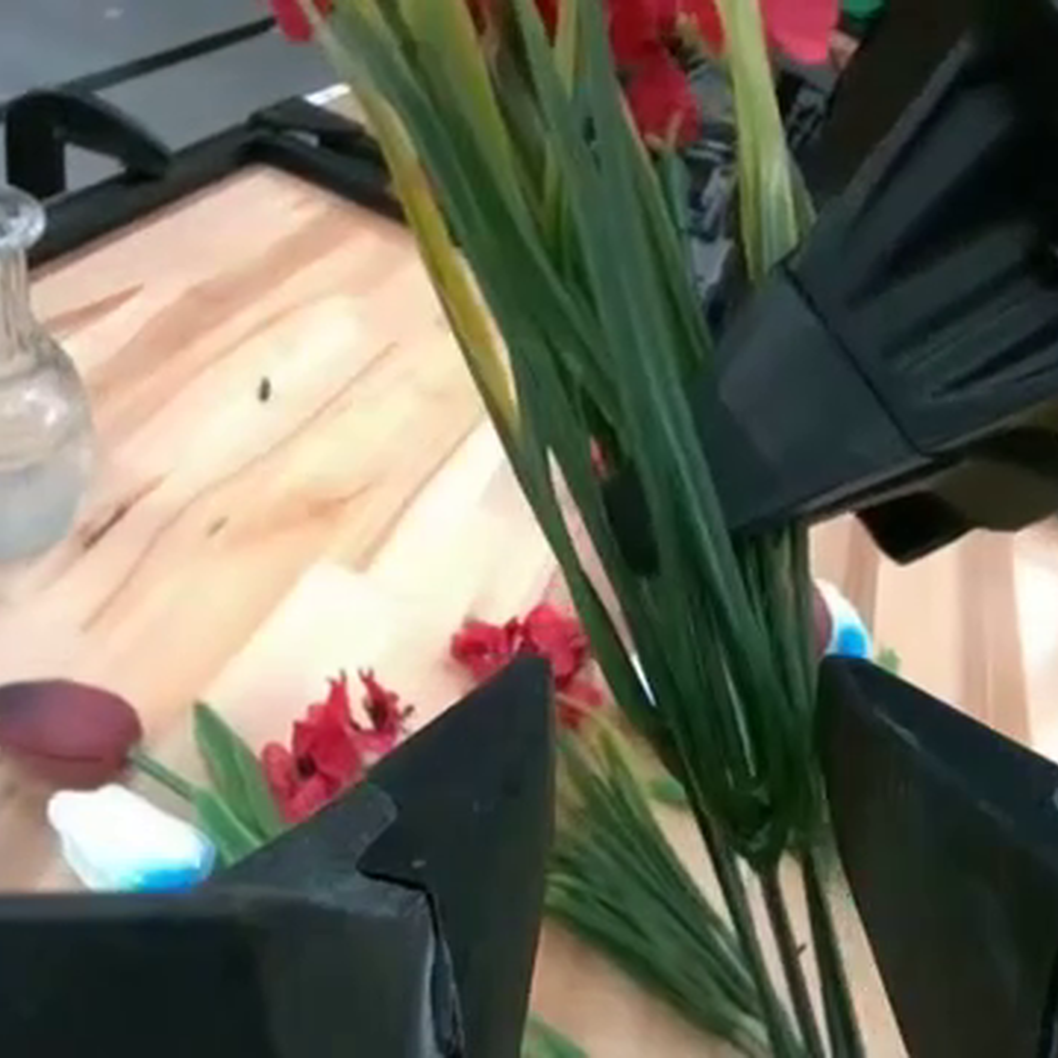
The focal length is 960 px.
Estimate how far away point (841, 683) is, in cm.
9.8
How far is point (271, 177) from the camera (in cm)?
66.1
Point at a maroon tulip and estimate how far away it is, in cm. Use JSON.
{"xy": [57, 721], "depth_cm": 30.2}
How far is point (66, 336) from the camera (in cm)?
47.6
